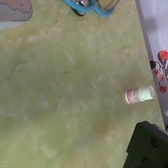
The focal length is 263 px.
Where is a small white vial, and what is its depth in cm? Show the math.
Location: (139, 94)
Opposite edges: (124, 98), (154, 91)
Span in the image = √((154 - 124)² + (98 - 91)²) = 31 px
Actual span ≈ 6.0 cm
Depth = focal length · actual span / span in the image = 263 · 6.0 / 31 = 50.9 cm
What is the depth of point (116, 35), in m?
0.521
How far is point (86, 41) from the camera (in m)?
0.421
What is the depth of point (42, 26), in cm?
33.6
